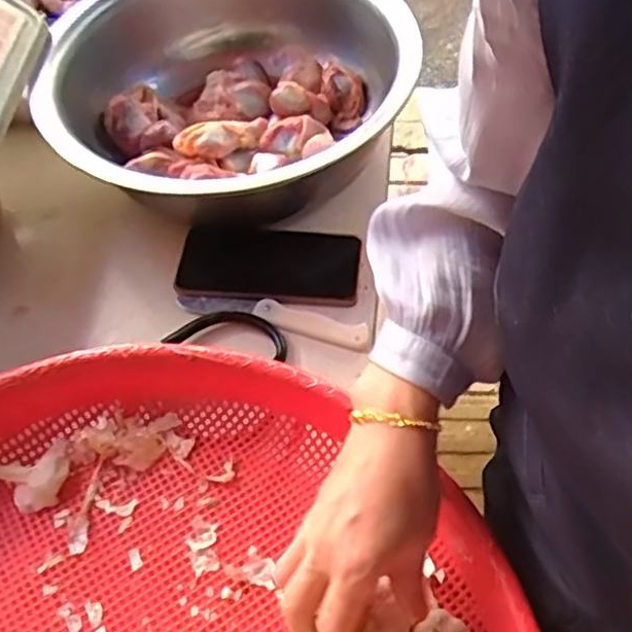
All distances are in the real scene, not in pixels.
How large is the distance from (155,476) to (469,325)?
0.27m

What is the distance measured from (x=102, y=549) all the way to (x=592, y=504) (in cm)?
35.9

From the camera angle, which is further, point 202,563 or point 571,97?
point 202,563

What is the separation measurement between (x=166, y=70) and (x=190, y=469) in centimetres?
43.9

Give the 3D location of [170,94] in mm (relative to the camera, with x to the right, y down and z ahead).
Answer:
(-151, -236, 747)

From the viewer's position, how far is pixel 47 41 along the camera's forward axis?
654 millimetres

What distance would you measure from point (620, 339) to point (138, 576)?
0.38 m

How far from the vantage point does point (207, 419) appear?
1.717 feet

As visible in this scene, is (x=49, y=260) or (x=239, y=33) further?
(x=239, y=33)

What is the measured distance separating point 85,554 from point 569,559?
0.33 metres

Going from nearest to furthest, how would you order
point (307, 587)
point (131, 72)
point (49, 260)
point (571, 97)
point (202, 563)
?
point (571, 97)
point (307, 587)
point (202, 563)
point (49, 260)
point (131, 72)

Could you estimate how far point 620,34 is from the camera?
18.4 cm

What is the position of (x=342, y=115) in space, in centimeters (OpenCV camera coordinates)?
(3.1, -20.7, 70.4)

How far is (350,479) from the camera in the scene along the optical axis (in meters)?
0.38

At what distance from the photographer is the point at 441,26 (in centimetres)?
215.9

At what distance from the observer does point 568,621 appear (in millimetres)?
358

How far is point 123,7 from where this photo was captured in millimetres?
698

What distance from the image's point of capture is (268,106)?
710 millimetres

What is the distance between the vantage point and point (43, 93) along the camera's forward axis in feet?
2.00

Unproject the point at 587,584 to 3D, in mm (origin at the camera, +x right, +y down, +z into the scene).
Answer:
(140, 138, 323)

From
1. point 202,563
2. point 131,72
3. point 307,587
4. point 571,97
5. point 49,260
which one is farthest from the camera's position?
point 131,72

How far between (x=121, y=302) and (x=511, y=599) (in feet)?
1.45

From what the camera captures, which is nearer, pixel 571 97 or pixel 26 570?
pixel 571 97
